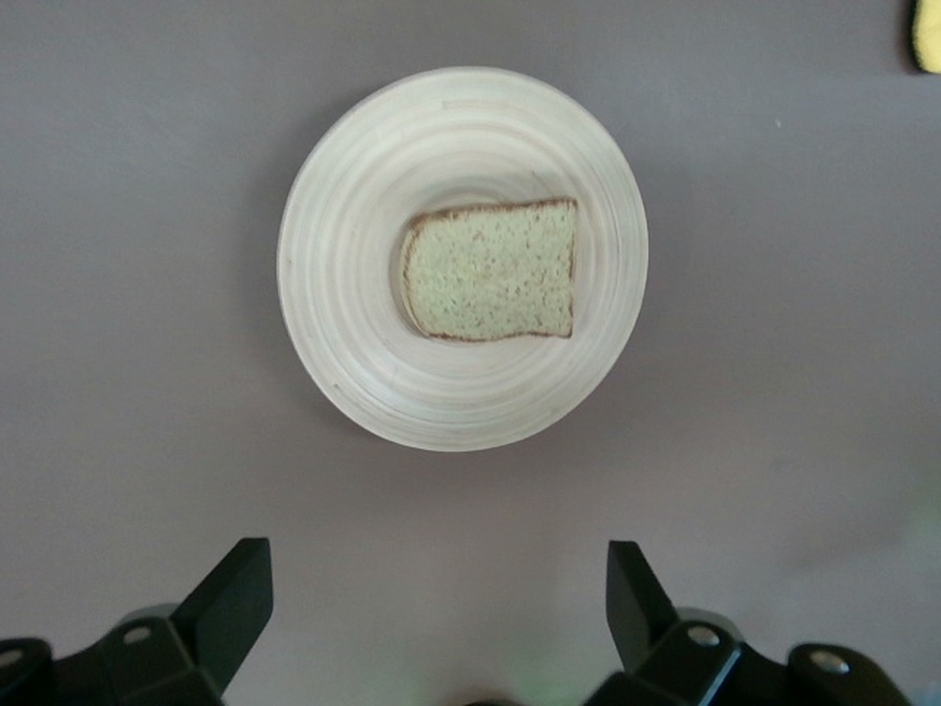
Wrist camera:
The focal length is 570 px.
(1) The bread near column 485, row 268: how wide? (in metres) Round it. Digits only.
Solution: 0.14
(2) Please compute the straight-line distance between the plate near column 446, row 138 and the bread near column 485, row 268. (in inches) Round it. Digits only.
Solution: 4
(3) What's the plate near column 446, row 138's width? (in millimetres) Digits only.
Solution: 298
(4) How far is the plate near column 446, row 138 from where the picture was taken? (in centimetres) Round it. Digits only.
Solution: 43
